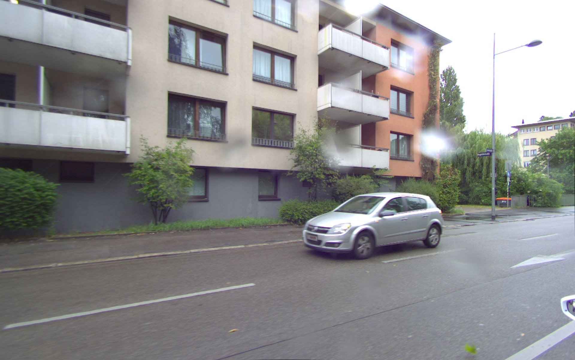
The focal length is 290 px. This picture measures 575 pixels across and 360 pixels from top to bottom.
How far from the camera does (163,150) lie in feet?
35.0

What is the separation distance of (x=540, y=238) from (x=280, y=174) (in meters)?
9.89

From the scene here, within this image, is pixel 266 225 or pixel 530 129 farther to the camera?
pixel 530 129

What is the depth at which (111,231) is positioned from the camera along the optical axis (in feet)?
30.2

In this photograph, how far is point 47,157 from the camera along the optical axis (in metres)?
9.40

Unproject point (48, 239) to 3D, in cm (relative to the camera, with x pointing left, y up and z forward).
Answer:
(662, -151, 808)

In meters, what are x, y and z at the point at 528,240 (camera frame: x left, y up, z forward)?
(-6.95, -1.64, 8.58)

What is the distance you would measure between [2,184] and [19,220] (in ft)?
3.21

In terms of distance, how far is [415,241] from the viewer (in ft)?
28.0

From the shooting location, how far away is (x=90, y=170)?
1028 cm

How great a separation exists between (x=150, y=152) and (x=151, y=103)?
1.94 meters

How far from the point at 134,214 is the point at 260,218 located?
4.67 meters

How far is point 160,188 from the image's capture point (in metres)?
9.86

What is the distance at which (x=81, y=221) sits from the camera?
9861 mm

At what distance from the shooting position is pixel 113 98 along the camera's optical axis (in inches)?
431

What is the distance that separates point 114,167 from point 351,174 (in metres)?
10.3

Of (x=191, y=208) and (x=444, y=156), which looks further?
(x=444, y=156)

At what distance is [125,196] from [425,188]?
1504 centimetres

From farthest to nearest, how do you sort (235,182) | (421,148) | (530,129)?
(530,129) > (421,148) > (235,182)

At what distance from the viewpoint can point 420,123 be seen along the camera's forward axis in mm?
19953

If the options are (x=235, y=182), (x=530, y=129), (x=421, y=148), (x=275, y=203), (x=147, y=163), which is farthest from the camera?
(x=530, y=129)

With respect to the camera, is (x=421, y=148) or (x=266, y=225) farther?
(x=421, y=148)

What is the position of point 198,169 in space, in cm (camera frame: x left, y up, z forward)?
(385, 51, 1246)
